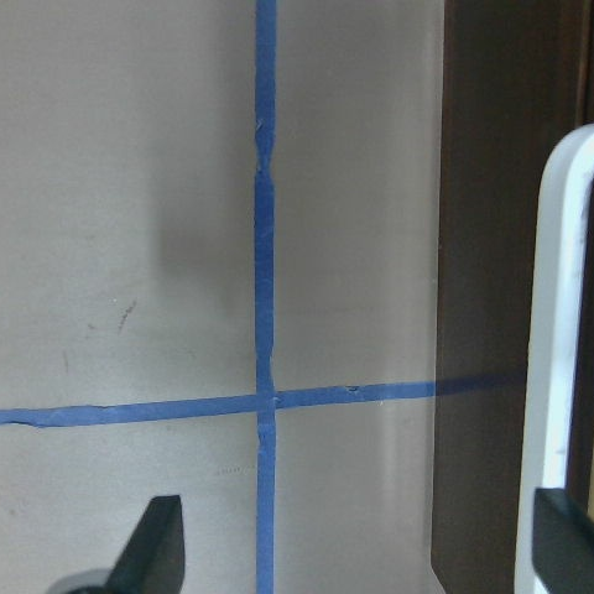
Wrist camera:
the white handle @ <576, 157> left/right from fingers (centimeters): right 6.6
